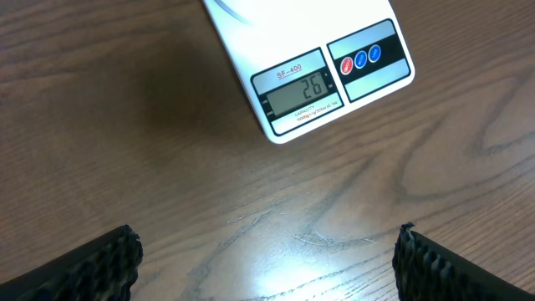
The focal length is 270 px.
(1) Grasp planning: width of the display at 305,90? Reply in plain English.
Solution: From the image, the width of the display at 305,90 is estimated at 20 millimeters.
(2) How long do you think the display at 305,90 is? Reply in plain English.
Solution: The overall length of the display at 305,90 works out to 51 millimeters.
(3) what depth is the display at 305,90 at
Reply in plain English.
Solution: The display at 305,90 has a depth from the camera of 232 millimeters.
